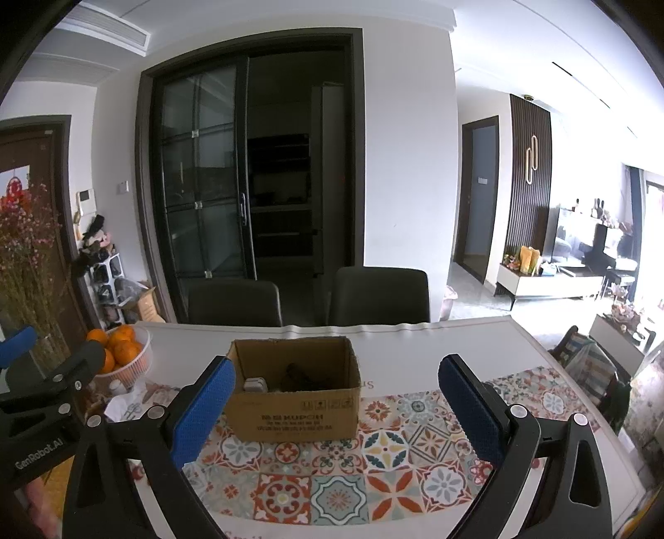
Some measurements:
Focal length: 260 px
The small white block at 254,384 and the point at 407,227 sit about 134 cm from each other.
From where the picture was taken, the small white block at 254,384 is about 50 cm away.
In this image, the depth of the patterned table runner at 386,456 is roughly 39 cm.
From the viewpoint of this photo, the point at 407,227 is 153 cm away.
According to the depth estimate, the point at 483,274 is 294 cm from the camera.
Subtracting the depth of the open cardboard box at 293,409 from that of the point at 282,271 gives 279 cm.
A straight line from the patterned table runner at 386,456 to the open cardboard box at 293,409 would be 20 cm long.
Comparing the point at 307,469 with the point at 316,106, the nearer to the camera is the point at 307,469.
